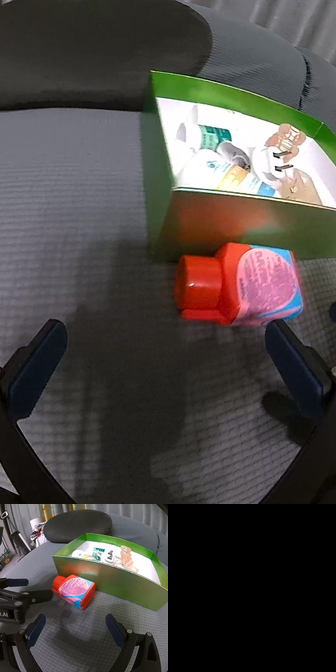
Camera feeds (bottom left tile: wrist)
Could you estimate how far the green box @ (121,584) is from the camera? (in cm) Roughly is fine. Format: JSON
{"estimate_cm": 13}
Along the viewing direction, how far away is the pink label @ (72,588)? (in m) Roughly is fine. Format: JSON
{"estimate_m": 0.14}
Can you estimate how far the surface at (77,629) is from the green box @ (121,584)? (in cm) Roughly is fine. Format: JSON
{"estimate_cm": 11}
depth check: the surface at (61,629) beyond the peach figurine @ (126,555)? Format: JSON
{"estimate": false}
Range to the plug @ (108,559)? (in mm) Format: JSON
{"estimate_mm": 169}
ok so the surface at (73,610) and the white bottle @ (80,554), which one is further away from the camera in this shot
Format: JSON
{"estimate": "white bottle @ (80,554)"}
